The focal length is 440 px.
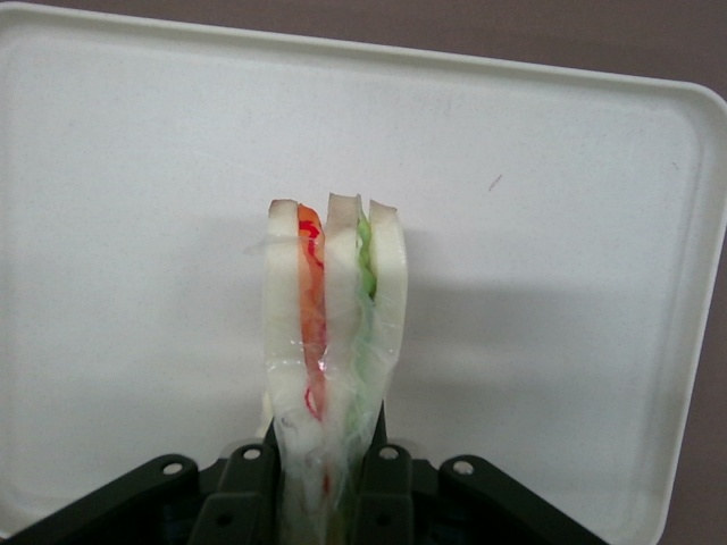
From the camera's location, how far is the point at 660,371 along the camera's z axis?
0.239 m

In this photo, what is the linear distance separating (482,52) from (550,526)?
0.674ft

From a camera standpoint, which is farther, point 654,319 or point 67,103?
point 654,319

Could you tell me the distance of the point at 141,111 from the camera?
21.3cm

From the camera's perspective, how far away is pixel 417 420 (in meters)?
0.238

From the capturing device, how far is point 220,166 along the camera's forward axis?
21.7 cm

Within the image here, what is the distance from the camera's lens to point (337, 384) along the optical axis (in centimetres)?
12.6

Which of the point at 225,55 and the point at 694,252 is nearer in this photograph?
the point at 225,55

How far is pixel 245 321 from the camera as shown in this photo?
22.8 cm

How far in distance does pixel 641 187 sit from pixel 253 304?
0.209 m

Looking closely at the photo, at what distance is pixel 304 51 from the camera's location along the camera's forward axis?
0.212 meters

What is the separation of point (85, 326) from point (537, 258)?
0.776 ft

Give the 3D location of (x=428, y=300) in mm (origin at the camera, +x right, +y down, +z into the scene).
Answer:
(32, 11, 230)

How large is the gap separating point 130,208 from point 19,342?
9.1 cm

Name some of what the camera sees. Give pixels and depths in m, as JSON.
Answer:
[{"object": "sandwich", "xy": [335, 330], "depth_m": 0.130}, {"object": "tray", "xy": [568, 226], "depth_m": 0.227}]

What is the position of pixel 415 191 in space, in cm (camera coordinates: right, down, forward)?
(2.4, -4.4, 22.2)

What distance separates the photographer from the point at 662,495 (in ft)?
0.806
